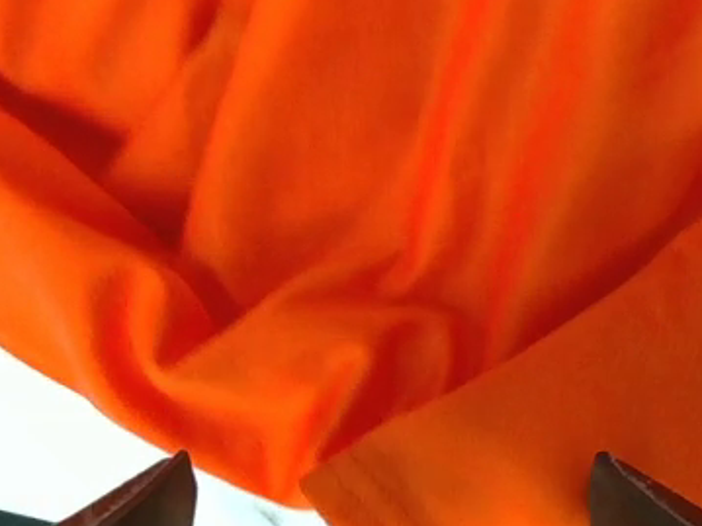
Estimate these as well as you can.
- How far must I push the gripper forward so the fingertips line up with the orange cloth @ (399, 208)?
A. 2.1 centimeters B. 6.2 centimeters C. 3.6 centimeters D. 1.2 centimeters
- B
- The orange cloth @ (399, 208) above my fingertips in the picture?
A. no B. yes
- B
